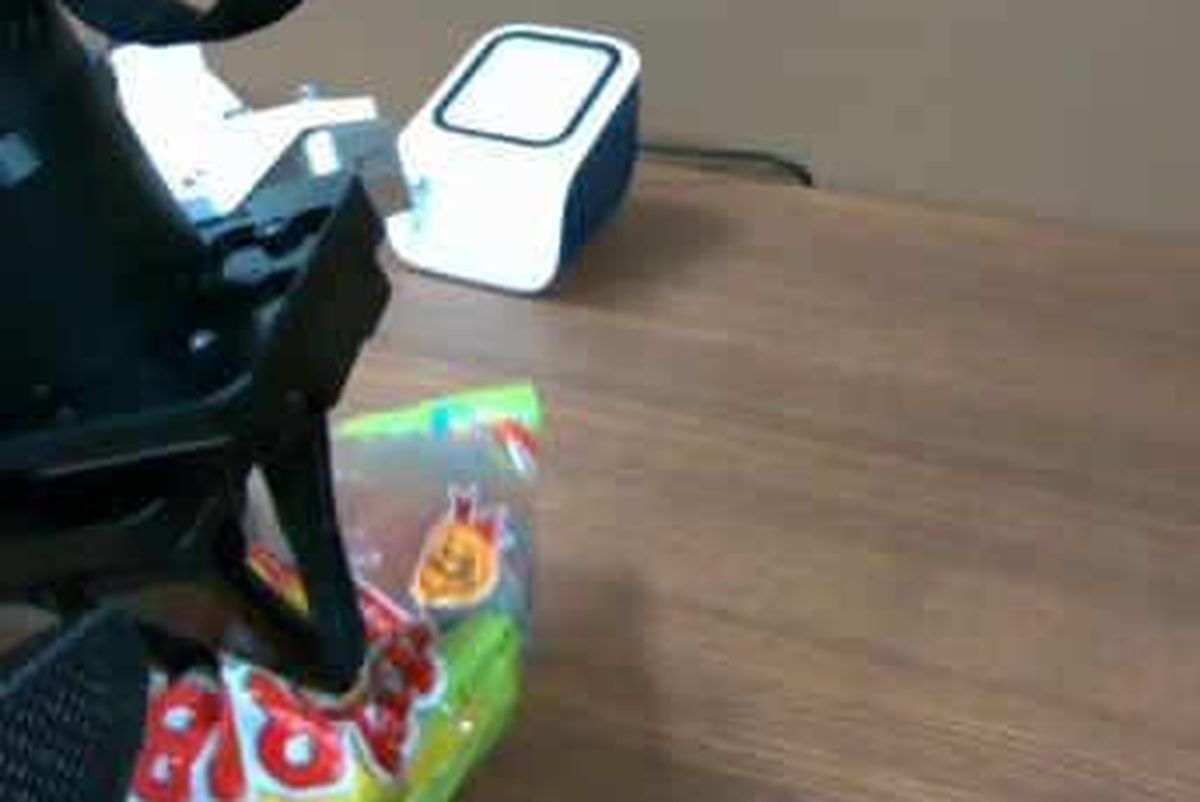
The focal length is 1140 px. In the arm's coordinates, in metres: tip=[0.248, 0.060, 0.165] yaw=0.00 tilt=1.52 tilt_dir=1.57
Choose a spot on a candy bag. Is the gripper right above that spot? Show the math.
Candy bag: pixel (292, 779)
Spot straight below the gripper: below the picture
Gap right in the picture ~ -0.070 m
Gap up in the picture ~ 0.077 m
Picture right, in the arm's axes = (cos(yaw), sin(yaw)) = (cos(0.00), sin(0.00)) = (1.000, 0.000)
Picture up, in the arm's axes = (-sin(yaw), cos(yaw)) = (0.000, 1.000)
Move = gap right * picture right + gap up * picture up = -0.070 * (1.000, 0.000) + 0.077 * (0.000, 1.000) = (-0.070, 0.077) m
New position = tip + move = (0.248, 0.060) + (-0.070, 0.077) = (0.178, 0.137) m
Distance to move = sqrt((-0.070)**2 + 0.077**2) = 0.104 m
Lined up (within 0.02 m)? 0.104 >= 0.02, so no
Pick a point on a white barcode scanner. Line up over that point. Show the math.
White barcode scanner: pixel (516, 148)
Spot straight below the gripper: below the picture
Gap right in the picture ~ -0.074 m
Gap up in the picture ~ 0.401 m
Picture right, in the arm's axes = (cos(yaw), sin(yaw)) = (cos(0.00), sin(0.00)) = (1.000, 0.000)
Picture up, in the arm's axes = (-sin(yaw), cos(yaw)) = (0.000, 1.000)
Move = gap right * picture right + gap up * picture up = -0.074 * (1.000, 0.000) + 0.401 * (0.000, 1.000) = (-0.074, 0.401) m
New position = tip + move = (0.248, 0.060) + (-0.074, 0.401) = (0.174, 0.461) m
Distance to move = sqrt((-0.074)**2 + 0.401**2) = 0.408 m
Lined up before moving (within 0.02 m)? 0.408 >= 0.02, so no
